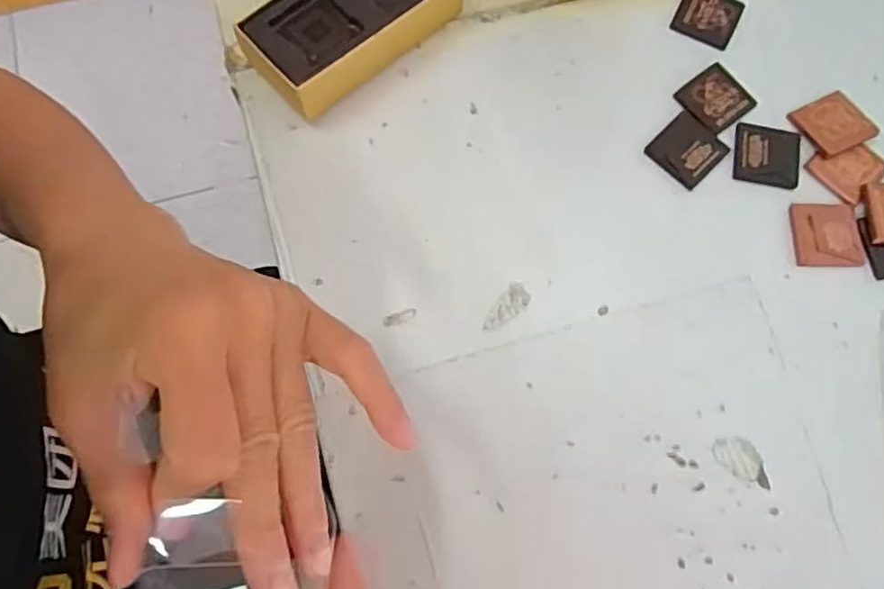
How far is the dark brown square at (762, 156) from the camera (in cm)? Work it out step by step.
Opposite edges: (733, 150), (800, 162)
True size ≈ 3.6 cm
Size in the image = √((800 - 733)² + (162 - 150)²) = 68 px
Focal length ≈ 660 px
Depth = focal length × true size / size in the image = 660 × 3.6 / 68 = 34.9 cm
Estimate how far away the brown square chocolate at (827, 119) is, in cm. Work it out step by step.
Opposite edges: (787, 117), (879, 131)
True size ≈ 5.1 cm
Size in the image = √((879 - 787)² + (131 - 117)²) = 93 px
Depth = focal length × true size / size in the image = 660 × 5.1 / 93 = 36.2 cm
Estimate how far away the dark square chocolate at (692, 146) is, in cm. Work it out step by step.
Opposite edges: (661, 130), (710, 172)
True size ≈ 3.5 cm
Size in the image = √((710 - 661)² + (172 - 130)²) = 65 px
Depth = focal length × true size / size in the image = 660 × 3.5 / 65 = 35.5 cm
